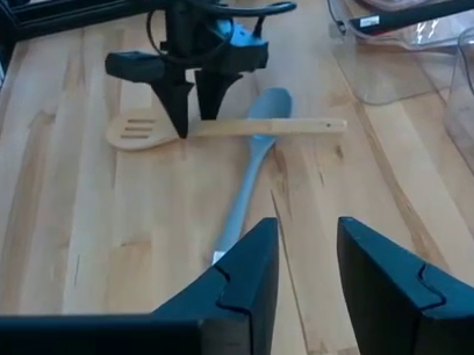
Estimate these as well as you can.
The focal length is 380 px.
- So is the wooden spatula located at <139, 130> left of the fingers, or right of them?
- Hmm, left.
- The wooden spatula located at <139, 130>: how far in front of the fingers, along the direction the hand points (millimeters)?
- Approximately 367 mm.
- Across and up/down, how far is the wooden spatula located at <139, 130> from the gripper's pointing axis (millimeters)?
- The gripper should go 186 mm to the left and 62 mm down.
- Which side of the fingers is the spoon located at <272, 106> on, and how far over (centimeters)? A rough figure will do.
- Estimate: 2 cm to the left.
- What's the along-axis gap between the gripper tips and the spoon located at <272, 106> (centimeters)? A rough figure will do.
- 35 cm forward.
